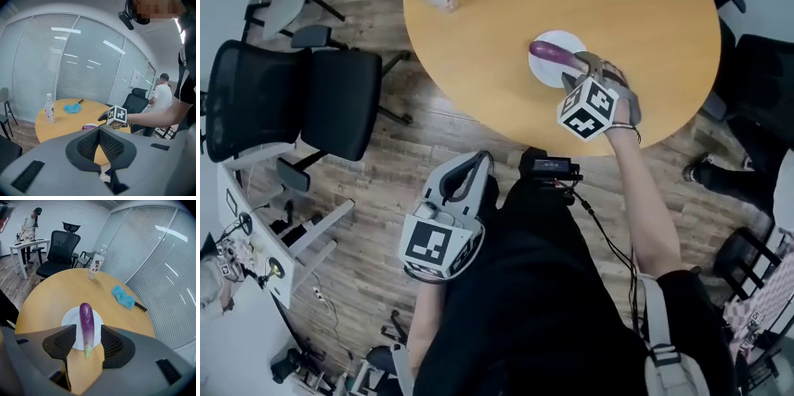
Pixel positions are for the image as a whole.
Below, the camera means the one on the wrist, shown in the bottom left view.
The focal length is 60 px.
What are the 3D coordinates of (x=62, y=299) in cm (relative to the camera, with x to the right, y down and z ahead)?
(-14.5, 0.8, 21.0)

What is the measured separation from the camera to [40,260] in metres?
0.513

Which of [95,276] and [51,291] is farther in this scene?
[95,276]

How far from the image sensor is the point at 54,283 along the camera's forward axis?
9.06 inches

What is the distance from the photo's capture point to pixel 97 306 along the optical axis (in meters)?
0.279

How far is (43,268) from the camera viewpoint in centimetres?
55.1

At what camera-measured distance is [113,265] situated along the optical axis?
3.690ft

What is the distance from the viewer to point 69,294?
0.241 meters

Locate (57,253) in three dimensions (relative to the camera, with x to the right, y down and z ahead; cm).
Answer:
(-68.0, -79.3, 69.3)

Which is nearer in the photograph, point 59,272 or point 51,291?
point 51,291

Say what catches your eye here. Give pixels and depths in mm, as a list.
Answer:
- blue cloth [123, 296]: 407 mm
- eggplant [86, 321]: 166 mm
- plate [70, 321]: 175 mm

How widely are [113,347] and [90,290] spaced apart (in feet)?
0.951

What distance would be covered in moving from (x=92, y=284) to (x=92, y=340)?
305 mm

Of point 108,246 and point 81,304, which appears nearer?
point 81,304

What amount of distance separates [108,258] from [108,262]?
144 millimetres

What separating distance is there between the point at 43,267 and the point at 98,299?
0.939 metres

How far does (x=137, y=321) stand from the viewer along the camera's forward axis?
37.5 centimetres

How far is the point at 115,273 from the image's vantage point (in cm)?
108.2
